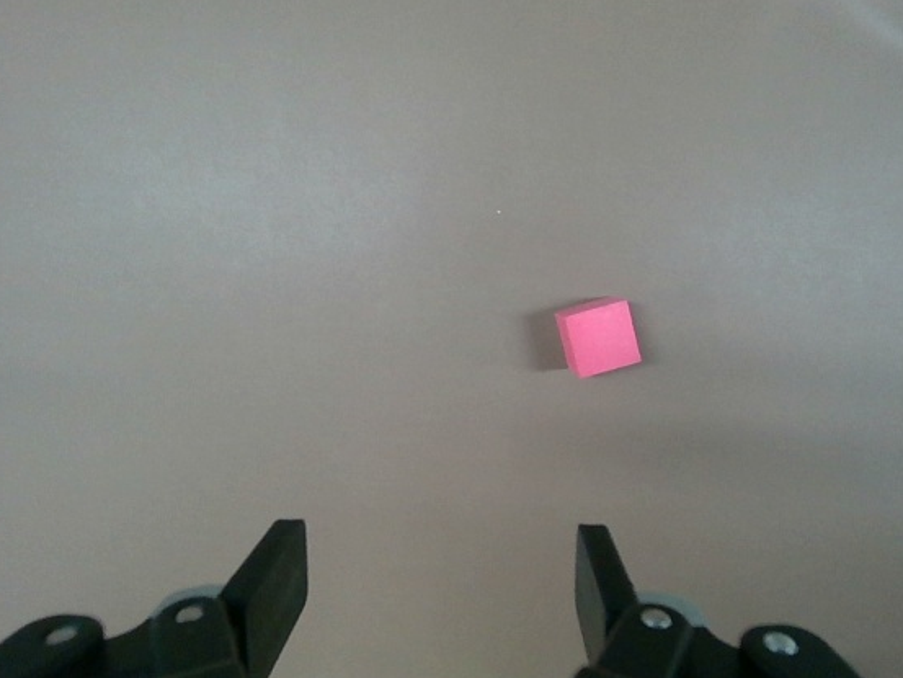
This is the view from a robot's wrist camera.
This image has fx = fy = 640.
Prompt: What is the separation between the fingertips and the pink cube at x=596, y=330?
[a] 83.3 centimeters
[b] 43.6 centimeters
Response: b

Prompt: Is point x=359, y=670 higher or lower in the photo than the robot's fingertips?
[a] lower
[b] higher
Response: a

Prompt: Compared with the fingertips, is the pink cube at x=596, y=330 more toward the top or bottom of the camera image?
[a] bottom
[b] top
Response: b

